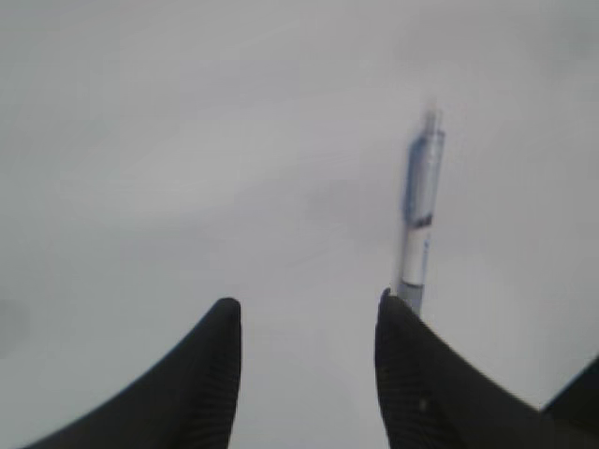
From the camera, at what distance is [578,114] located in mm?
236

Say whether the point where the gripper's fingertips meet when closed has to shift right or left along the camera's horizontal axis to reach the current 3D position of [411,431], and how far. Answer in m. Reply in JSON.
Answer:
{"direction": "right", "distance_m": 0.019}

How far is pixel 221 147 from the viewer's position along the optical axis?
24.2 centimetres

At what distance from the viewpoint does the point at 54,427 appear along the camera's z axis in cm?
28.0

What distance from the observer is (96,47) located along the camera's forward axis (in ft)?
0.767

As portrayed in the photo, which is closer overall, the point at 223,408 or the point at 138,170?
the point at 223,408

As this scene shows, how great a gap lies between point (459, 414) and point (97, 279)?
234 mm

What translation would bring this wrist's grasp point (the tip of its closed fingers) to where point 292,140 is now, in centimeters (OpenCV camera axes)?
(-0.6, -6.7, 12.0)

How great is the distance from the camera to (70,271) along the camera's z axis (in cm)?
25.8

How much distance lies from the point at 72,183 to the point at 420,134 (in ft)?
0.610

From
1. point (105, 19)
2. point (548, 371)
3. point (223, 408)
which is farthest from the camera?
point (548, 371)

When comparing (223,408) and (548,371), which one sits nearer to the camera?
(223,408)

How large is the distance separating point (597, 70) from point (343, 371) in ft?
0.684

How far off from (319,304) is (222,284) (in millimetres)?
56

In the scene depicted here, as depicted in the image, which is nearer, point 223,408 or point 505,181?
point 223,408

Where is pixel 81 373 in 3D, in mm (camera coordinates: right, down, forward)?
(-127, 96, 272)

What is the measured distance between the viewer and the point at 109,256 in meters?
0.256

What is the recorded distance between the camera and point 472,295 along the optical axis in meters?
0.257

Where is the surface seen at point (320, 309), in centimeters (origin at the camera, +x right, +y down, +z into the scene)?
(1.2, 5.7, 26.0)

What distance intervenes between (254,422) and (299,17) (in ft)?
0.751

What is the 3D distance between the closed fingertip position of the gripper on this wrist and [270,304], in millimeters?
143

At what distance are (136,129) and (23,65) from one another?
64 mm

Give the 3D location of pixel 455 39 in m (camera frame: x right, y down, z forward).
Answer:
(0.077, -0.084, 0.230)

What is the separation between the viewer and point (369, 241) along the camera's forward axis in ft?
0.825

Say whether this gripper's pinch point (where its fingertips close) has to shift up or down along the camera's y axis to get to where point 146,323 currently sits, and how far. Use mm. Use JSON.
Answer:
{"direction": "down", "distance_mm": 33}

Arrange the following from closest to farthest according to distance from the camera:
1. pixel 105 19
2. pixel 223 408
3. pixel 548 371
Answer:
pixel 223 408, pixel 105 19, pixel 548 371

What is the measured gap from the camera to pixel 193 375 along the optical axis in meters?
0.082
